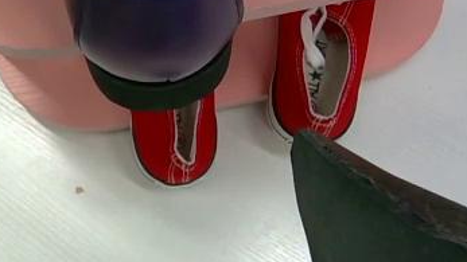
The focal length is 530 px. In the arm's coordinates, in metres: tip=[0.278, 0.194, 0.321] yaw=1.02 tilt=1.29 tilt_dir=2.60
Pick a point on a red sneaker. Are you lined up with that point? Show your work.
Red sneaker: pixel (172, 139)
Going straight down, the gripper lands at: (166, 249)
Offset right in the image ≈ 0.008 m
Offset up in the image ≈ 0.061 m
Image right, in the arm's axes = (cos(yaw), sin(yaw)) = (cos(1.02), sin(1.02)) = (0.523, 0.852)
Image up, in the arm's axes = (-sin(yaw), cos(yaw)) = (-0.852, 0.523)
Move = offset right × image right + offset up × image up = 0.008 × (0.523, 0.852) + 0.061 × (-0.852, 0.523) = (-0.048, 0.039) m
Goal = tip + move = (0.278, 0.194) + (-0.048, 0.039) = (0.230, 0.233) m
Length of the move = √((-0.048)² + 0.039²) = 0.062 m
Lined up (within 0.02 m)? 0.062 ≥ 0.02, so no
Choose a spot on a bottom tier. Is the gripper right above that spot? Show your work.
Bottom tier: pixel (55, 90)
Going straight down, the gripper lands at: (166, 249)
Offset right in the image ≈ -0.089 m
Offset up in the image ≈ 0.125 m
Image right, in the arm's axes = (cos(yaw), sin(yaw)) = (cos(1.02), sin(1.02)) = (0.523, 0.852)
Image up, in the arm's axes = (-sin(yaw), cos(yaw)) = (-0.852, 0.523)
Move = offset right × image right + offset up × image up = -0.089 × (0.523, 0.852) + 0.125 × (-0.852, 0.523) = (-0.153, -0.010) m
Goal = tip + move = (0.278, 0.194) + (-0.153, -0.010) = (0.125, 0.184) m
Length of the move = √((-0.153)² + (-0.010)²) = 0.153 m
Lined up (within 0.02 m)? 0.153 ≥ 0.02, so no
